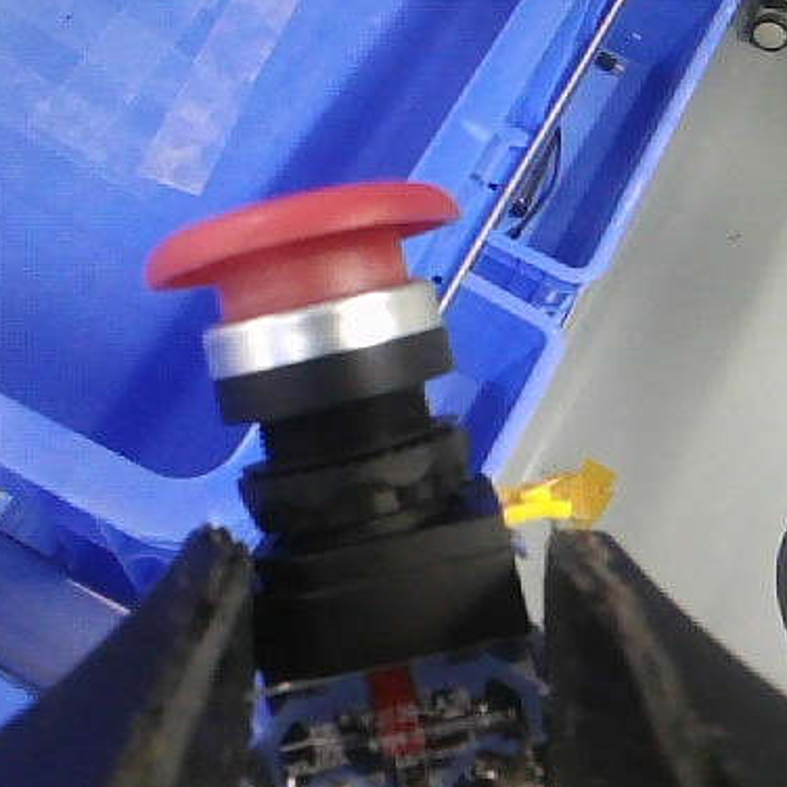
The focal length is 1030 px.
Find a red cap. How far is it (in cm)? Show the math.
Position in the image: (277, 256)
Edge pixels: (150, 284), (458, 215)
Apparent size = √((458 - 150)² + (284 - 215)²) = 316 px
Physical size ≈ 3.7 cm
Depth = focal length × physical size / apparent size = 1030 × 3.7 / 316 = 12.1 cm
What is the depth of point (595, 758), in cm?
9.4
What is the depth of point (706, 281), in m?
1.471
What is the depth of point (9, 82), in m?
0.500
